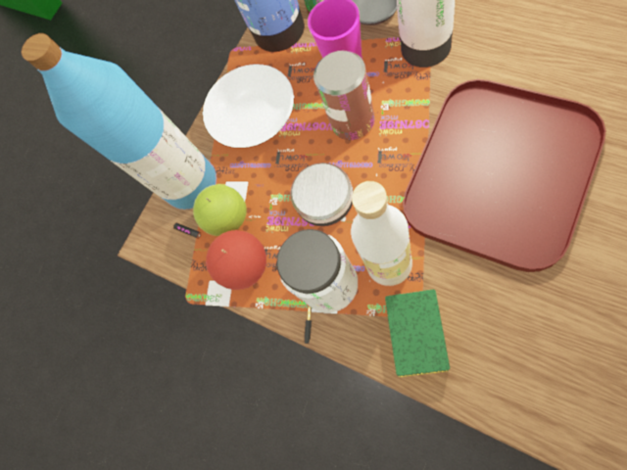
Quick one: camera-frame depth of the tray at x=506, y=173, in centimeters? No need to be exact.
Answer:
63 cm.
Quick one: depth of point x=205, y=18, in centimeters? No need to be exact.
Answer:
196 cm.
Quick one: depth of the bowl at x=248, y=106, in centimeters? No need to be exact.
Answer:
76 cm.
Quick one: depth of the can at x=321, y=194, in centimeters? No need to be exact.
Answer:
65 cm.
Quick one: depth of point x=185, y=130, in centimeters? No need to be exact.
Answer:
180 cm.
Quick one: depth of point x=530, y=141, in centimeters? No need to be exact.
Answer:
64 cm.
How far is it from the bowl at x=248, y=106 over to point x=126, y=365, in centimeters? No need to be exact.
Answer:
113 cm.
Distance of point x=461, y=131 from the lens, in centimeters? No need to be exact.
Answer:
67 cm.
